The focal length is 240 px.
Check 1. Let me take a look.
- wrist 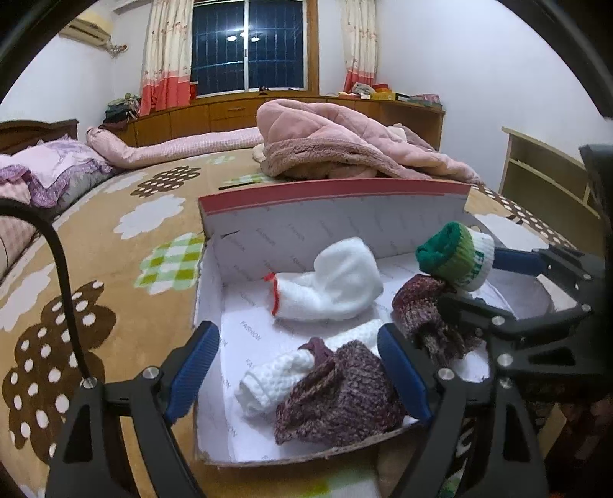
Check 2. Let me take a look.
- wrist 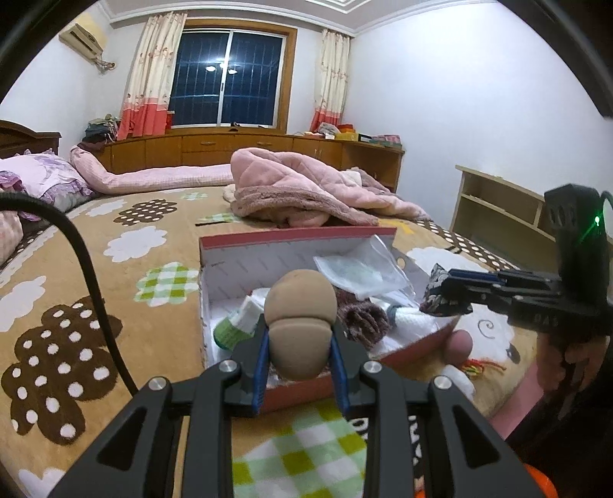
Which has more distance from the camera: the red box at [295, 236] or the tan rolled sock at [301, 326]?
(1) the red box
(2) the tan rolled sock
1
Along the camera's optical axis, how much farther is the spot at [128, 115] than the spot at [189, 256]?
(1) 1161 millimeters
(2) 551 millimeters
1
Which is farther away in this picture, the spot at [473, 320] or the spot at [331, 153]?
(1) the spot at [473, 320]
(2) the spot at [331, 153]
2
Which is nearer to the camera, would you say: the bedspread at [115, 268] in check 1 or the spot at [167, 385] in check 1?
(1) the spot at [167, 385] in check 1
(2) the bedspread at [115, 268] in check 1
1
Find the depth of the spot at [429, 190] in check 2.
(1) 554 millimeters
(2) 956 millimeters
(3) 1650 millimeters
3
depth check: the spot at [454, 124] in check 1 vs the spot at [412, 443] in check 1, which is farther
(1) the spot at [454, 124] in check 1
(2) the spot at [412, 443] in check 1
1
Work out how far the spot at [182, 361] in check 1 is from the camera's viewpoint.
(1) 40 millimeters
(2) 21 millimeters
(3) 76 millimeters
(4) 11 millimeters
3
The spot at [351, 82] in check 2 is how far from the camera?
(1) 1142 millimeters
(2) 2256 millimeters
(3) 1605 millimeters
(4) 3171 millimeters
2
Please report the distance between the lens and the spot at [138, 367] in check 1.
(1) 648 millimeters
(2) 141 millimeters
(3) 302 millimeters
2
